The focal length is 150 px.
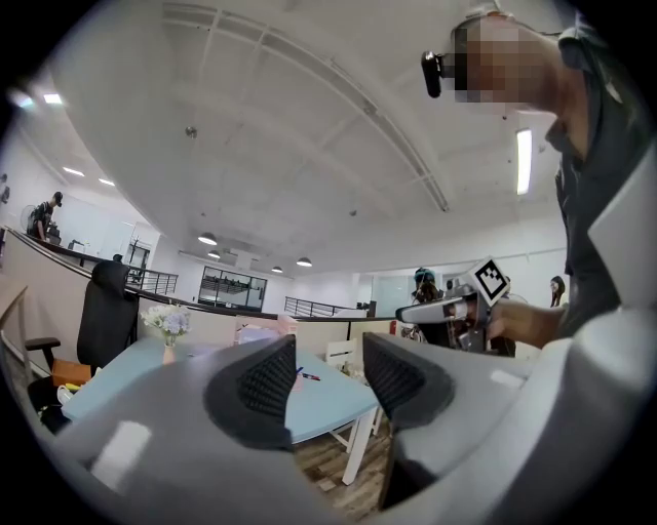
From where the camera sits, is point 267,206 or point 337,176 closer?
point 337,176

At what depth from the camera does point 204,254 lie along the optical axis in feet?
19.224

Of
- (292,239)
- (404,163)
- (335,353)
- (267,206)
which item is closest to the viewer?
(335,353)

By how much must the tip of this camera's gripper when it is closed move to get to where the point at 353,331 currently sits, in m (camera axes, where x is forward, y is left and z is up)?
(1.496, -0.255, -0.766)

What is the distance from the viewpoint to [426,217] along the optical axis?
346.5 cm

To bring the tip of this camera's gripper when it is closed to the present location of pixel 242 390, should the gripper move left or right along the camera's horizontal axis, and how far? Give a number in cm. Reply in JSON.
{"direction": "left", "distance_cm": 4.7}

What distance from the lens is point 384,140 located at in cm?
206.6

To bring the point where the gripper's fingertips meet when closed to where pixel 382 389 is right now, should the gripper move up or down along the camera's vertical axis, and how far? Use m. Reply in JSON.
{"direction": "down", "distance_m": 0.033}

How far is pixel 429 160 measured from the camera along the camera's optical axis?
1965 mm

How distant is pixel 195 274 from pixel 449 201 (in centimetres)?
906.7

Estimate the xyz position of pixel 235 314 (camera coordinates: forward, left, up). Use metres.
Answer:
(0.964, 0.676, -0.401)

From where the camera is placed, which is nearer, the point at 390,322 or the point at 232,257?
the point at 390,322

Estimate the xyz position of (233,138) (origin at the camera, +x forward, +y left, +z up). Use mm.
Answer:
(2082, 1742, 2166)

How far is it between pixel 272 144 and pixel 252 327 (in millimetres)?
2939

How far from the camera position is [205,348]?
0.745 meters

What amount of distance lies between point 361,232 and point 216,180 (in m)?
4.330

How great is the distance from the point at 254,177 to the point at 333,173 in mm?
1785

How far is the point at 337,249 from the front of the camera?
5.574 m

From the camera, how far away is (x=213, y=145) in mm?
2100

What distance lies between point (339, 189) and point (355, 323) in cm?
287.6

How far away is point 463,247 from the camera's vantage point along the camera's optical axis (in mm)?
2703

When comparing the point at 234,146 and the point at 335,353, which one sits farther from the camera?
the point at 234,146

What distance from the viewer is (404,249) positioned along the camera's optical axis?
378.2 centimetres

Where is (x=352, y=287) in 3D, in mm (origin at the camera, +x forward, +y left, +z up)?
(5249, -784, -1016)

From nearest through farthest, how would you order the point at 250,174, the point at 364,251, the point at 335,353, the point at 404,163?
the point at 335,353 → the point at 404,163 → the point at 250,174 → the point at 364,251

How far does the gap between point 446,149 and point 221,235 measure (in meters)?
7.299

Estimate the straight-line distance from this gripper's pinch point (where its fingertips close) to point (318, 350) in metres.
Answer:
1.436
